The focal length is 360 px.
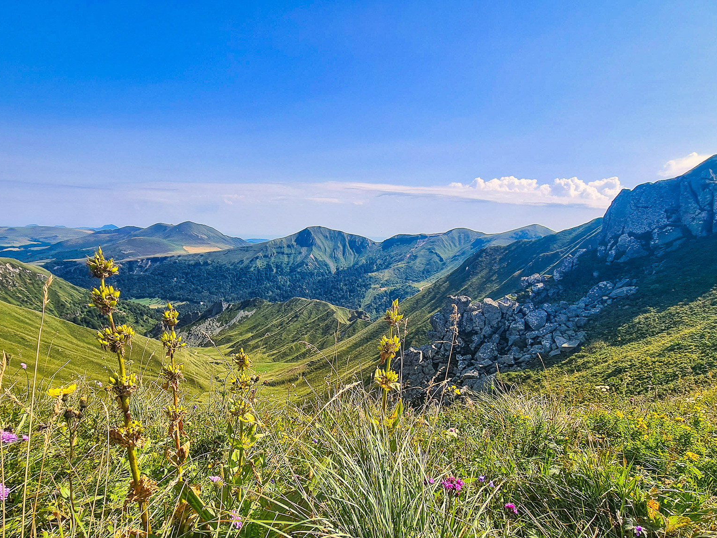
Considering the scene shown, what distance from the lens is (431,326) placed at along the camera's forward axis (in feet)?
250

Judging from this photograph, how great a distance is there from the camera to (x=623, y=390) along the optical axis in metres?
8.99

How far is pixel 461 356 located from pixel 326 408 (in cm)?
5304

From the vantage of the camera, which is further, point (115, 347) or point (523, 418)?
point (523, 418)

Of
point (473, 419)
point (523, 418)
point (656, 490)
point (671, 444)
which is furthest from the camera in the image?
point (473, 419)

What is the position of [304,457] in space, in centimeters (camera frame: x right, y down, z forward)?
(-59, 204, 382)

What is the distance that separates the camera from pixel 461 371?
157 feet

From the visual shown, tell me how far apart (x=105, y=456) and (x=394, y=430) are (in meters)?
2.78

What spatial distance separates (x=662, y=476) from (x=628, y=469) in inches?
25.7

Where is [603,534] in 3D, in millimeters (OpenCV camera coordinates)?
(2045, 2216, 3009)

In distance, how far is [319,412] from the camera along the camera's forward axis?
11.9ft

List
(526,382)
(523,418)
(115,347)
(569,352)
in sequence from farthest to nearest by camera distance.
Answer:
1. (569,352)
2. (526,382)
3. (523,418)
4. (115,347)

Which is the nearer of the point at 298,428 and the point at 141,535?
the point at 141,535

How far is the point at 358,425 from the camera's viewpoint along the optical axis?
164 inches

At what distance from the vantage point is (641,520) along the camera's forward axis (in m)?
2.96

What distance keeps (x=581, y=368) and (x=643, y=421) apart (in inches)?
1766

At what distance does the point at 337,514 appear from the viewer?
8.73 feet

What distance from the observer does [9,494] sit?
268 cm

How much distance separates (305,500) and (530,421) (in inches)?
144

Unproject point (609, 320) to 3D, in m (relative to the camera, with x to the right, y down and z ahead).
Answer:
(39.92, 8.28, 57.47)

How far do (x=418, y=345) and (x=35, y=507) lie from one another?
75.1 metres

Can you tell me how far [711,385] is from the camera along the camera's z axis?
13799mm

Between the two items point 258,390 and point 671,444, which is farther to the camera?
point 258,390
